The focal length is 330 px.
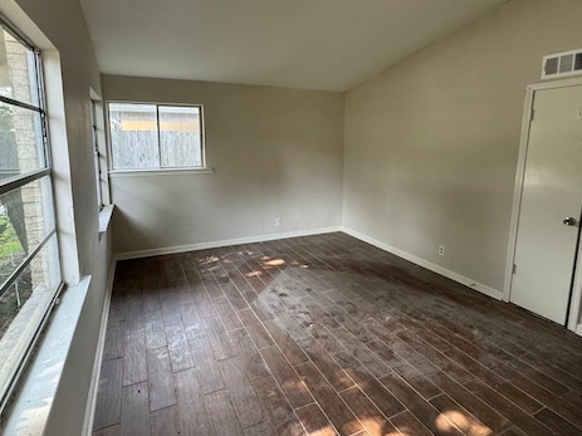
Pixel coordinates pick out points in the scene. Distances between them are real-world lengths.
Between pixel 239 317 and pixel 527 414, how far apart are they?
2072mm

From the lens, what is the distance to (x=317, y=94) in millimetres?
5060

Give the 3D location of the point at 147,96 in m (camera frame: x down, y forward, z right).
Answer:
(-1.58, 4.02, -1.84)

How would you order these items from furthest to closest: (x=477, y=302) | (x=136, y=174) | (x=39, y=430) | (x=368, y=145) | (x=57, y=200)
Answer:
(x=368, y=145), (x=136, y=174), (x=477, y=302), (x=57, y=200), (x=39, y=430)

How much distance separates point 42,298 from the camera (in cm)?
152

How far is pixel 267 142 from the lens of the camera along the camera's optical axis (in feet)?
16.0

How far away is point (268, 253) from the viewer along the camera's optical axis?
465cm

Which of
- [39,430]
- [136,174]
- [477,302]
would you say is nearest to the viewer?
[39,430]

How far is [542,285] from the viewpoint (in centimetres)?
303

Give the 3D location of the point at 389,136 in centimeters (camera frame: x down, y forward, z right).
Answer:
(-116, 450, 136)

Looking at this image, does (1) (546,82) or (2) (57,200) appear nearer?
(2) (57,200)

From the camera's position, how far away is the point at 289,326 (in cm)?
287

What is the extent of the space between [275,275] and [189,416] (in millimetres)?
2028

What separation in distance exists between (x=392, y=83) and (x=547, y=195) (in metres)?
2.31

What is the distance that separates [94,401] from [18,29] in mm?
2007

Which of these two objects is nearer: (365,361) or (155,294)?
(365,361)

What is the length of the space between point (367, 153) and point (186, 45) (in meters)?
2.98

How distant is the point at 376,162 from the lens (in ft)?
15.8

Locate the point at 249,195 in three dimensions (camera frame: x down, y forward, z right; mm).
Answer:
(-368, 4942, -637)

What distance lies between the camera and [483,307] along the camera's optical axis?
127 inches

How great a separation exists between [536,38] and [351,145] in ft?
9.21

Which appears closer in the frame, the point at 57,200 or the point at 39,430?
the point at 39,430

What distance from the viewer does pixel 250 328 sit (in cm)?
283
